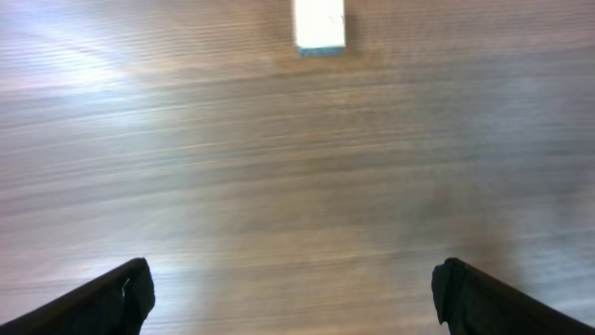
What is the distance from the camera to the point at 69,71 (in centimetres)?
21.2

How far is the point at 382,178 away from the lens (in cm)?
23.9

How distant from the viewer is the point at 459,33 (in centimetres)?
21.9

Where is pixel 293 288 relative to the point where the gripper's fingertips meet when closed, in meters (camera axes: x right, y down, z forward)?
(-0.003, 0.068, 0.161)

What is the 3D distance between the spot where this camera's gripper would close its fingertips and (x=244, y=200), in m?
0.149

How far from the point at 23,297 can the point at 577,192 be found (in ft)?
1.535

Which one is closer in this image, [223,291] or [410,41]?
[410,41]

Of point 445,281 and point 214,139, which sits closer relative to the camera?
point 445,281

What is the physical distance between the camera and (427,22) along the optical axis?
0.709ft

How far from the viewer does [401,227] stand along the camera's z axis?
0.249 metres

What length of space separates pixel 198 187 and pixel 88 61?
4.60 inches

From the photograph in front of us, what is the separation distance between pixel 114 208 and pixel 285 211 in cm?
13.4

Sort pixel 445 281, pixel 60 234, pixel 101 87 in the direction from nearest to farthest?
pixel 445 281, pixel 101 87, pixel 60 234

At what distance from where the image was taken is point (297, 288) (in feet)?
0.842

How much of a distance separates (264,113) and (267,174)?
0.154 ft

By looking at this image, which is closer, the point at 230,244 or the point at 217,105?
the point at 217,105

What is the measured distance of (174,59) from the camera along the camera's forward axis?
8.41 inches

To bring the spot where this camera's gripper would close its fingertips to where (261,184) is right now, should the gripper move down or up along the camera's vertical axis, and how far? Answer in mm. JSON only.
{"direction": "up", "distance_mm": 21}

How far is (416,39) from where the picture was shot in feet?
0.715

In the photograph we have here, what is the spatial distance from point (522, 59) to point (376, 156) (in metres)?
0.131

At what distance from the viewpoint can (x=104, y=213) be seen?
23.5 cm

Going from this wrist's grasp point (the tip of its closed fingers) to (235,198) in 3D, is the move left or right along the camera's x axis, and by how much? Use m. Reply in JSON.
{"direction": "left", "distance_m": 0.048}

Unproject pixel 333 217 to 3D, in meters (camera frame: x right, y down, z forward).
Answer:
(0.028, 0.040, 0.245)

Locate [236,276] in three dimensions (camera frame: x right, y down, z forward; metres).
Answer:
(-0.052, 0.091, 0.252)

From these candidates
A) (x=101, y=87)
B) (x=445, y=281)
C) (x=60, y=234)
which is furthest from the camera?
(x=60, y=234)

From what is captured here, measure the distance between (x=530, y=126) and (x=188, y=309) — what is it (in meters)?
0.318

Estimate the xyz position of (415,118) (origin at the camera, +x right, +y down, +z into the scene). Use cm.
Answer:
(8.9, -3.8, 23.0)
